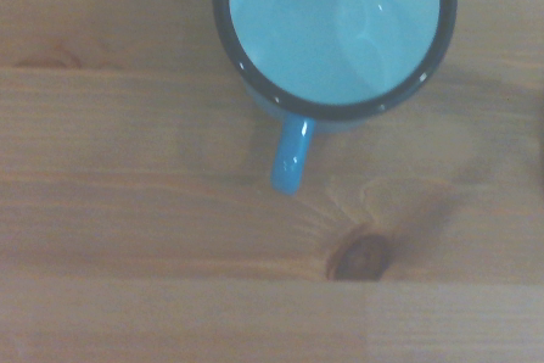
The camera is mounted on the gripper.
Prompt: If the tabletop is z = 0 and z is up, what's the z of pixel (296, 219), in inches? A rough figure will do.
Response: 0 in

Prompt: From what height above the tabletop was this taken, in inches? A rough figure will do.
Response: 13 in

